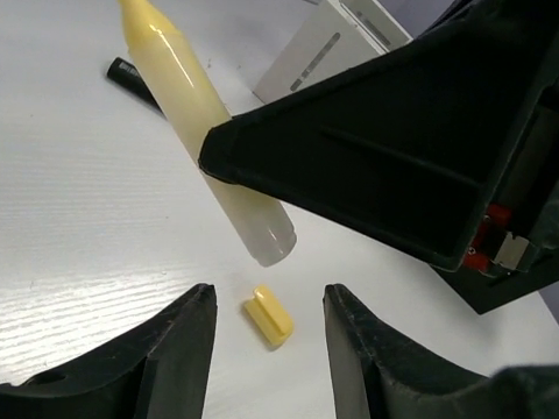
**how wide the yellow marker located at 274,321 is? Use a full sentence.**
The span of the yellow marker located at 274,321 from edge to edge is 0.023 m.

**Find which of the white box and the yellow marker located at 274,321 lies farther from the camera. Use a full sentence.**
When the white box and the yellow marker located at 274,321 are compared by camera distance, the farther is the white box.

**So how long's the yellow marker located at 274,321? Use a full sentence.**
In real life, the yellow marker located at 274,321 is about 0.040 m long.

